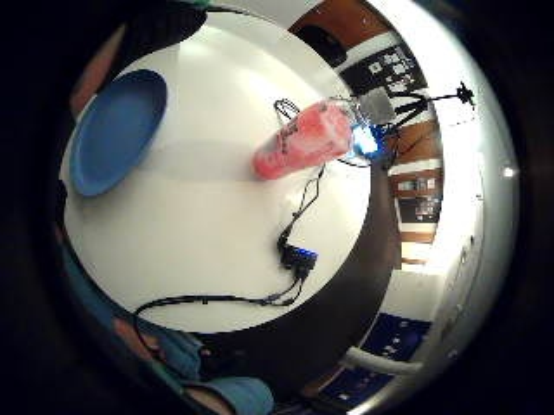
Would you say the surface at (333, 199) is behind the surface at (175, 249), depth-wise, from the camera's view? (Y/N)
Y
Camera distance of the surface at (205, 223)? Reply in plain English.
The distance from the camera to the surface at (205, 223) is 0.176 m.
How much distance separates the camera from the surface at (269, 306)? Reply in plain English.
The distance from the camera to the surface at (269, 306) comes out to 0.220 m.
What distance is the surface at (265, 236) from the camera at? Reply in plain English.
The depth of the surface at (265, 236) is 0.230 m.
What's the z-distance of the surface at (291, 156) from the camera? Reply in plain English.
Measured from the camera, the surface at (291, 156) is 0.160 m away.
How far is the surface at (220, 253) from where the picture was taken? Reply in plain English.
Seen from the camera, the surface at (220, 253) lies at a depth of 0.183 m.
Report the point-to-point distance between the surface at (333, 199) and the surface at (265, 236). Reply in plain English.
The Euclidean distance from the surface at (333, 199) to the surface at (265, 236) measures 0.223 m.
